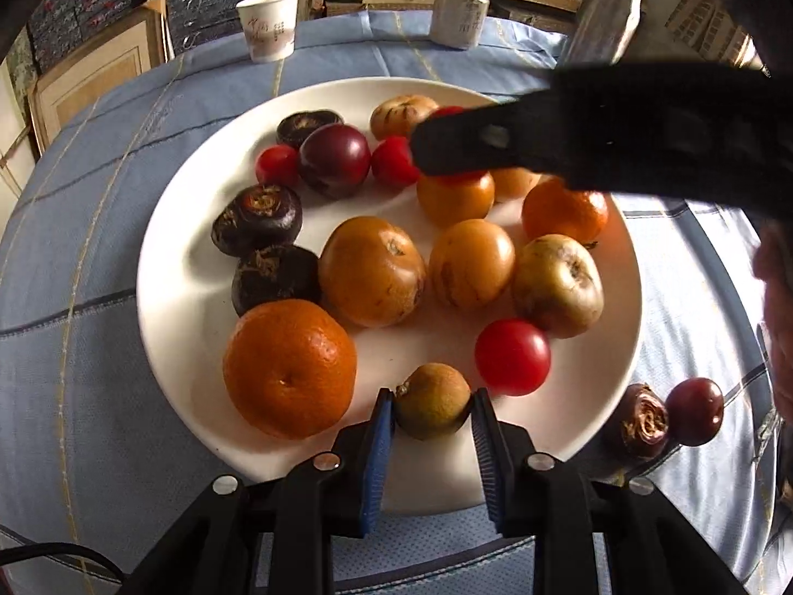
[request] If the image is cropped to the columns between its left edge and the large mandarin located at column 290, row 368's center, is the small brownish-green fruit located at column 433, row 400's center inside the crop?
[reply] no
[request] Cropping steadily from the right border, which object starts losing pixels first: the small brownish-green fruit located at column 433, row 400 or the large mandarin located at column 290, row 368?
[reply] the small brownish-green fruit
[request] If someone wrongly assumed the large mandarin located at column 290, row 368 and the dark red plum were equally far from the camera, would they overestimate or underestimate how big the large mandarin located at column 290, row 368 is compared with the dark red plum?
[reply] overestimate
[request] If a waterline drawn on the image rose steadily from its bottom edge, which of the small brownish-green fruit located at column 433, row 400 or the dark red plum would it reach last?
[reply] the dark red plum
